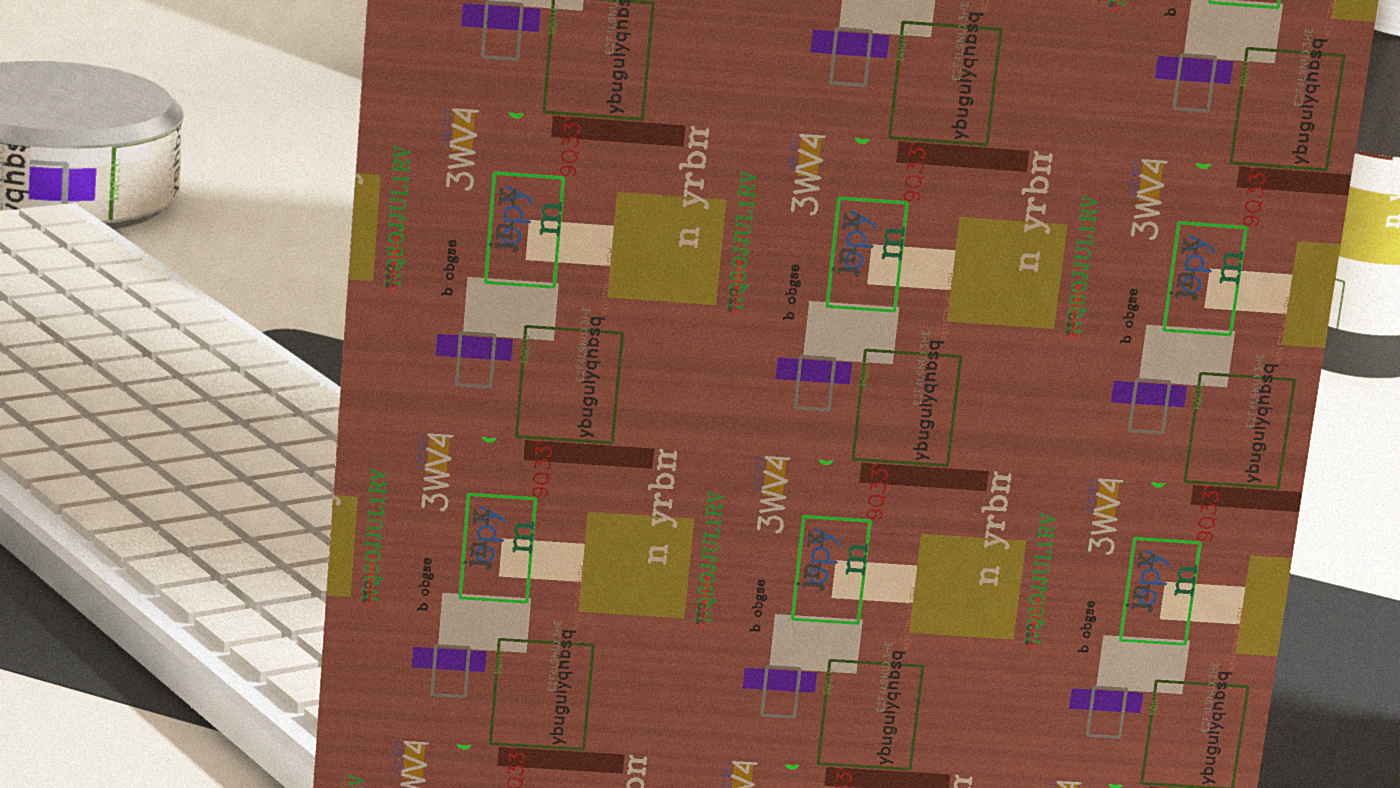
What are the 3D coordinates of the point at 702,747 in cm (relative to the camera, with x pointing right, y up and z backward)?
(0.1, -7.2, -87.5)

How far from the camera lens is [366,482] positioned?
85.1 centimetres

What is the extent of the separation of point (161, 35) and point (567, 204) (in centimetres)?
81.2

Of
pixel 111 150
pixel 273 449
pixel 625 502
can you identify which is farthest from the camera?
pixel 111 150

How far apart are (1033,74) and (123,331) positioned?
0.497 meters

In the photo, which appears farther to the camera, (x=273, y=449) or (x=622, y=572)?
(x=273, y=449)

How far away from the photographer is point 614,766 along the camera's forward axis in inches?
34.48

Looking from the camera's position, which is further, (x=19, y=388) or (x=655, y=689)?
(x=19, y=388)

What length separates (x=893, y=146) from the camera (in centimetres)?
83.2

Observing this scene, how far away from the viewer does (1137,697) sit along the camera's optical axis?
2.877 ft

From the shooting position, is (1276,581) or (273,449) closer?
(1276,581)

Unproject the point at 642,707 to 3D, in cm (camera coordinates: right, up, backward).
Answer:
(-1.2, -6.4, -87.2)

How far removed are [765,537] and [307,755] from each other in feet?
0.649

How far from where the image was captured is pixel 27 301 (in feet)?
4.202

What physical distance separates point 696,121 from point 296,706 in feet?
0.862

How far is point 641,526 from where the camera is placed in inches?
33.76

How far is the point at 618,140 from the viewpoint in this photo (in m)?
0.829

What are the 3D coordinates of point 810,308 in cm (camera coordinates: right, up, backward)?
(2.2, 1.7, -84.3)

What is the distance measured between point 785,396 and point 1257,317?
0.311 feet

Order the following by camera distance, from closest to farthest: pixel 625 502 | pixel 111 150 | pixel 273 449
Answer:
1. pixel 625 502
2. pixel 273 449
3. pixel 111 150

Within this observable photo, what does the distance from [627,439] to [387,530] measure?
51 millimetres

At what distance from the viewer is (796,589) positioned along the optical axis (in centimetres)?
86.4

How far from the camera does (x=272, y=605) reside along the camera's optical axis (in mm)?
1088
